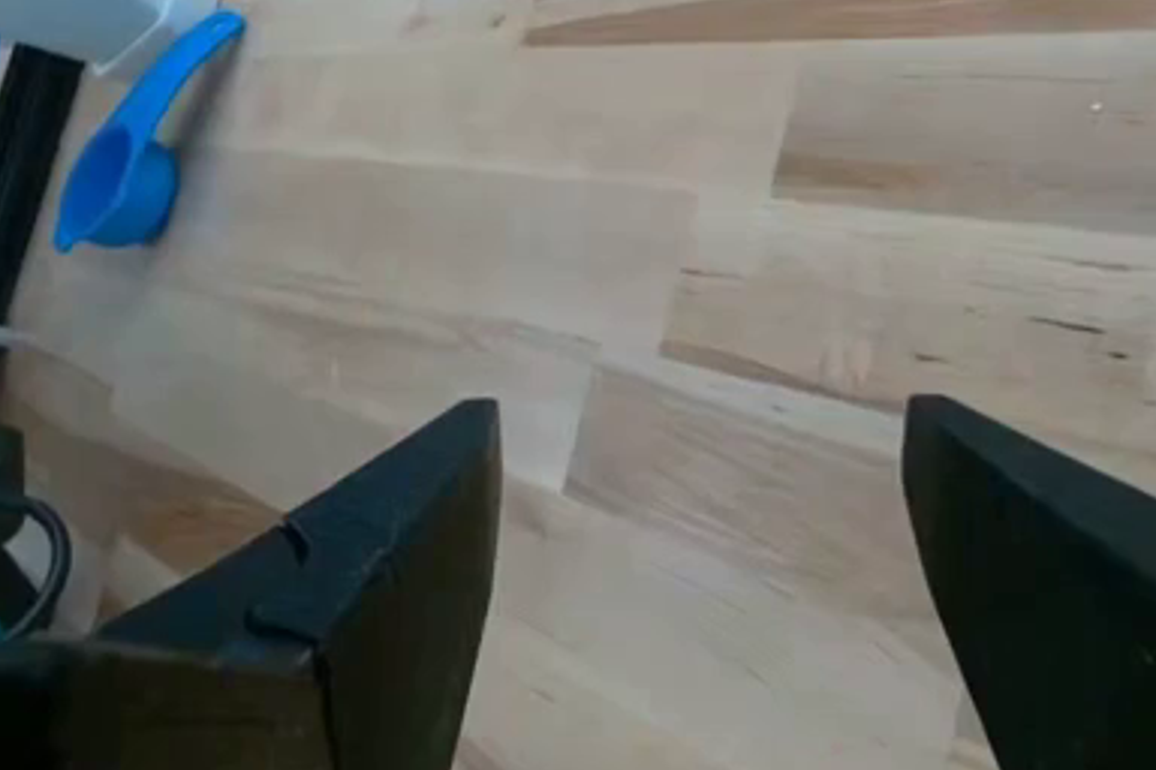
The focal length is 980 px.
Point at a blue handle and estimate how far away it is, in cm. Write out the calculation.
Position in the image: (142, 106)
Edge pixels: (128, 128), (228, 12)
Size in the image = sqrt((228 - 128)**2 + (128 - 12)**2) = 153 px
Real size ~ 7.3 cm
Distance from the camera = focal length * real size / size in the image = 980 * 7.3 / 153 = 46.8 cm
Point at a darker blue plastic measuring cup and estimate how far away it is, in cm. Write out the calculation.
Position in the image: (124, 178)
Edge pixels: (99, 246), (182, 36)
Size in the image = sqrt((182 - 99)**2 + (246 - 36)**2) = 226 px
Real size ~ 10.8 cm
Distance from the camera = focal length * real size / size in the image = 980 * 10.8 / 226 = 46.8 cm
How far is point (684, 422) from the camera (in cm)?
25.5
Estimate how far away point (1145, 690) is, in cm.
6.5
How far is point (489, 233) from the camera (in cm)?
32.2
